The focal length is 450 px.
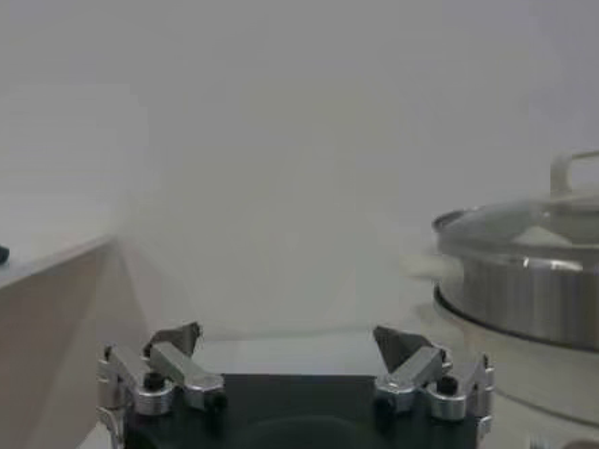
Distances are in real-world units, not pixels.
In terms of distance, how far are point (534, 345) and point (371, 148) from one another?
433mm

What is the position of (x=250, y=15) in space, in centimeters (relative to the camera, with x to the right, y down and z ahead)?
(-7.6, -32.4, 68.5)

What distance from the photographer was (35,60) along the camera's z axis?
2.329ft

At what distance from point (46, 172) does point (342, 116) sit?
51.5cm

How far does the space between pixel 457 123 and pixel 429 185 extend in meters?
0.103

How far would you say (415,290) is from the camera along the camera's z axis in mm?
752

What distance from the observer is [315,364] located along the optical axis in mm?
654

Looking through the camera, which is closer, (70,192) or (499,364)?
(499,364)

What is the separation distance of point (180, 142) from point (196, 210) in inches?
4.54

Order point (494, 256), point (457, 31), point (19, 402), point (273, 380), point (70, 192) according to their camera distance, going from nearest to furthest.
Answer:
1. point (273, 380)
2. point (494, 256)
3. point (457, 31)
4. point (70, 192)
5. point (19, 402)

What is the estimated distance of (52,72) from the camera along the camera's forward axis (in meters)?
0.713

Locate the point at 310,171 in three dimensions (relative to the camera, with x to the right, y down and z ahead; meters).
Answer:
(0.017, -0.086, 0.725)

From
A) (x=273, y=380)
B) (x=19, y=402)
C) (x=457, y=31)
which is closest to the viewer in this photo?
(x=273, y=380)

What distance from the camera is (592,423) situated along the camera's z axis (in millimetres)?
328

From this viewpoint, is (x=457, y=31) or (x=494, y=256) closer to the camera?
(x=494, y=256)

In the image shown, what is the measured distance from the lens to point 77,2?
2.264 ft

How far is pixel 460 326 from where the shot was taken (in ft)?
1.331

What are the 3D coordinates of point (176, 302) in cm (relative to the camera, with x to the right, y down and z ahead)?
(-21.8, 13.8, 77.6)

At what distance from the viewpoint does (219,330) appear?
78.0 cm

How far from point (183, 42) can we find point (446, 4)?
406 mm

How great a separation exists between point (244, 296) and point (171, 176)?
0.240 metres

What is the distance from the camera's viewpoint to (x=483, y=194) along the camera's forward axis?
72.0 cm

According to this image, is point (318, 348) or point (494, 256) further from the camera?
point (318, 348)
